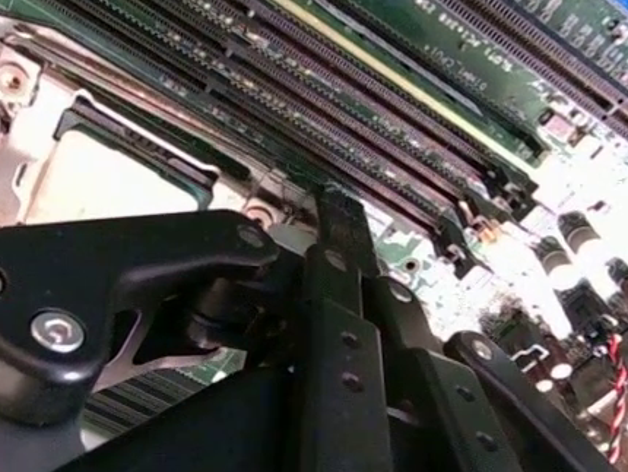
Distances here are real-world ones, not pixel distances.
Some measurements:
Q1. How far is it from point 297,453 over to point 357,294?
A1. 50mm

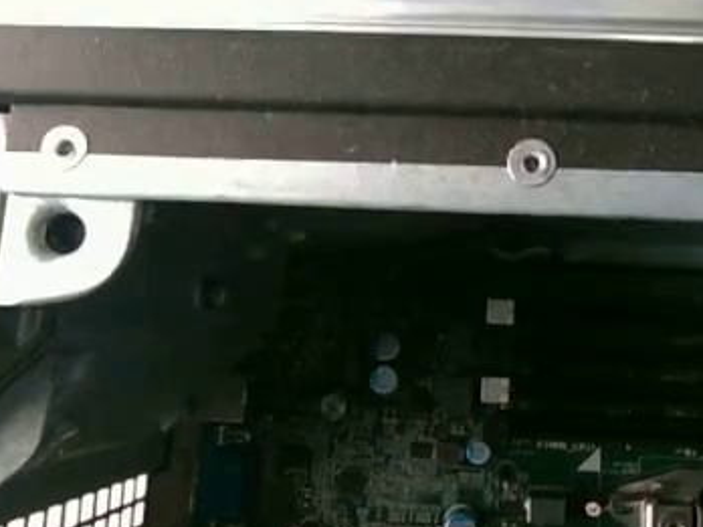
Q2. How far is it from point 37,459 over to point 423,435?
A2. 131mm

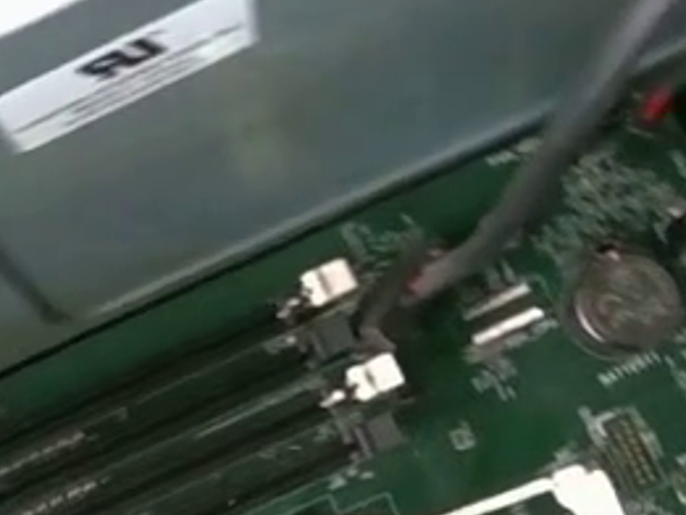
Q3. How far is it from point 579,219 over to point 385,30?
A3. 100mm

